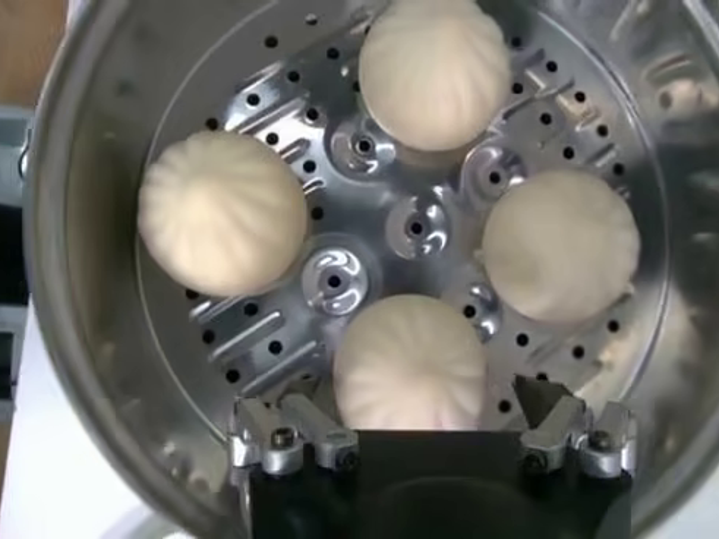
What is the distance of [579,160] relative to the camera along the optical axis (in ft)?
0.806

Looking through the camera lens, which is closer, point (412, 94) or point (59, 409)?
point (412, 94)

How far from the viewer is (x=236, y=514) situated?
18.7 centimetres

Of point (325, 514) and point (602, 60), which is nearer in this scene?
point (325, 514)

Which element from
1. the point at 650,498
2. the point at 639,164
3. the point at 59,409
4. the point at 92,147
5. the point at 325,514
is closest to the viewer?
the point at 325,514

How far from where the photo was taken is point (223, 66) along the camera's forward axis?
0.256 meters

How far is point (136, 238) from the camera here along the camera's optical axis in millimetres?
244

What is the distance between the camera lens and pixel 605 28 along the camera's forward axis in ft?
0.766

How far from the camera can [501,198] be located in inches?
9.07

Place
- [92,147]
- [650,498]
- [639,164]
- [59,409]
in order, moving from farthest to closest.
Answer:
[59,409]
[639,164]
[92,147]
[650,498]

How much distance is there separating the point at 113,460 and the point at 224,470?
0.056m

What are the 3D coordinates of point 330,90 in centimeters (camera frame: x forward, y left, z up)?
(25.3, 1.5, 9.4)

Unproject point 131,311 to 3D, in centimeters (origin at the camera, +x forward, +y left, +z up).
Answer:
(23.1, 10.5, -1.9)

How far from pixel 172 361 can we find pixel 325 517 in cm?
14.3

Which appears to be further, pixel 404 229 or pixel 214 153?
pixel 404 229

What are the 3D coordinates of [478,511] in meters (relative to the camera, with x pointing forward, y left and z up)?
(0.126, -0.032, -0.065)

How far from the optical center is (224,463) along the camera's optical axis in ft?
0.730

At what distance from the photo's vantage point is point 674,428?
0.597ft

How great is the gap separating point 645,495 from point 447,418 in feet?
0.281

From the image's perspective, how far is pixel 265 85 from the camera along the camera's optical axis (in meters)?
0.256

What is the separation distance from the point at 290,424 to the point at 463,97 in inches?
6.09

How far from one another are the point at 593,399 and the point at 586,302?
59 millimetres
